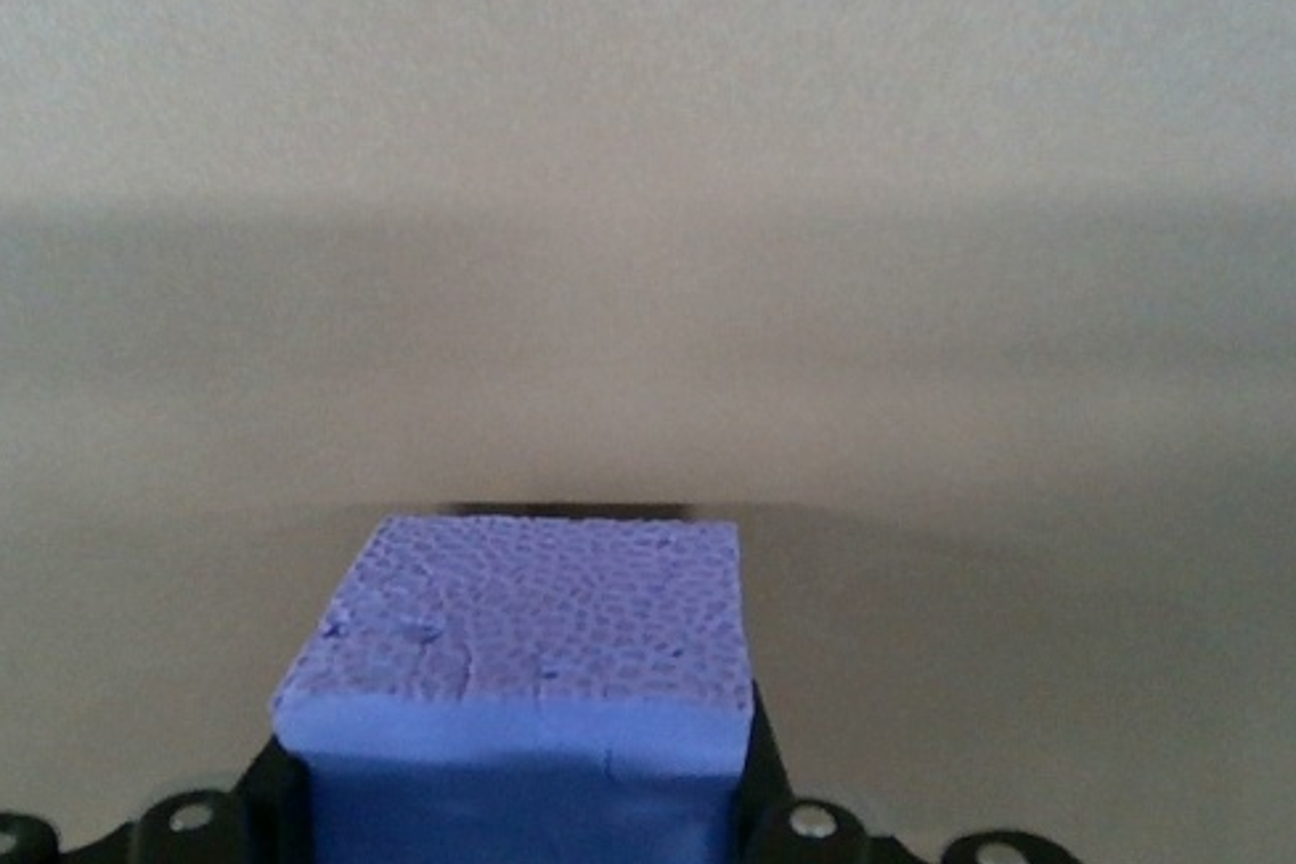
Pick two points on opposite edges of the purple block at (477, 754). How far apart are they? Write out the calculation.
Physical size: about 5.4 cm
Edge pixels: (301, 756), (743, 752)
Apparent size = sqrt((743 - 301)^2 + (756 - 752)^2) = 442 px
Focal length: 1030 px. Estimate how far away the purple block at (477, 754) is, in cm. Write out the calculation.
Depth = focal length * physical size / apparent size = 1030 * 5.4 / 442 = 12.6 cm
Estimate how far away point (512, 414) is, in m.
0.183
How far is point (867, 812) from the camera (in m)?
0.205
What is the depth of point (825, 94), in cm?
16.9
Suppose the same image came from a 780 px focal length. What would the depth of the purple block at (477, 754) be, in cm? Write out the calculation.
Depth = focal length * physical size / apparent size = 780 * 5.4 / 442 = 9.5 cm
